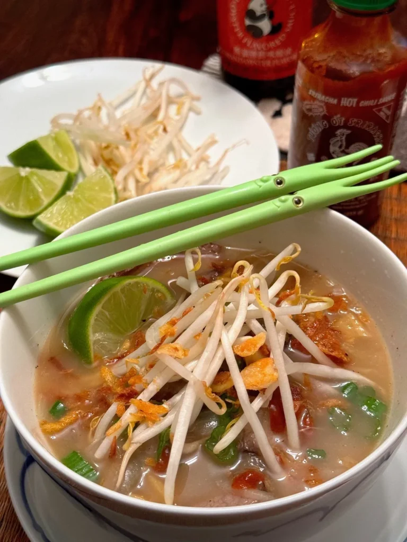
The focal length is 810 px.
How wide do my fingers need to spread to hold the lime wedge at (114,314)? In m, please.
0.027 m

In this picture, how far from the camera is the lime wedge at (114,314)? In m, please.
Roughly 0.357 m from the viewpoint.

